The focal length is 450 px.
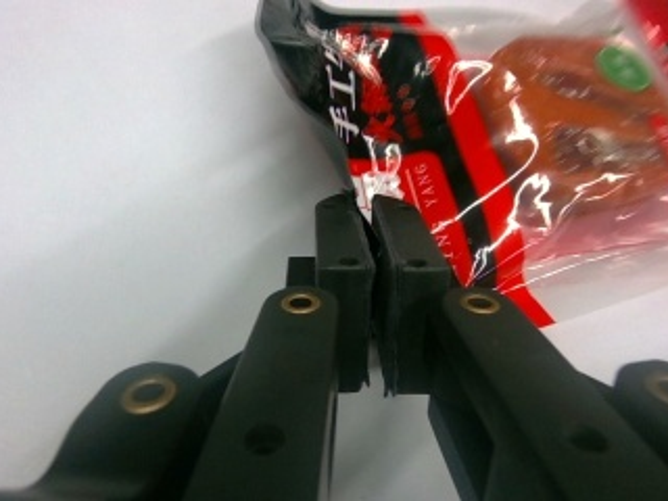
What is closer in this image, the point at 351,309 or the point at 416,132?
the point at 351,309

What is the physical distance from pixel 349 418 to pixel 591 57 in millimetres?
124

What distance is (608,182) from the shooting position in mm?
116

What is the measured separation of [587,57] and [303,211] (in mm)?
96

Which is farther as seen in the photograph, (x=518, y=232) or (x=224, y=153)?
(x=224, y=153)

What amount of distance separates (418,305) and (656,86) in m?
0.111

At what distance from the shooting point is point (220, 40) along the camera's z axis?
5.96 inches

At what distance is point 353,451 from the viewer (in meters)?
0.099

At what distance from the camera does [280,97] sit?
143 mm

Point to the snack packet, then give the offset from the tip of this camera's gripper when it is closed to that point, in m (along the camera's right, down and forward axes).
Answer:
(537,157), offset (0.047, -0.019, 0.006)

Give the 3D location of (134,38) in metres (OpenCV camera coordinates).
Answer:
(-0.065, -0.069, 0.147)

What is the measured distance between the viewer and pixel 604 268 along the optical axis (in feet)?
0.408

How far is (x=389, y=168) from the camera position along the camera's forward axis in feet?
0.336

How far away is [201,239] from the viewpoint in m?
0.118

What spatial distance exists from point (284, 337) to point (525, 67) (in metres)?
0.109

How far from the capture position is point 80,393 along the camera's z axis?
98mm

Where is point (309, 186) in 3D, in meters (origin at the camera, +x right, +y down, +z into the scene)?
(-0.007, -0.018, 0.129)

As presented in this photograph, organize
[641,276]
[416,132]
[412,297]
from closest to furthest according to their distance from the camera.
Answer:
[412,297] → [416,132] → [641,276]
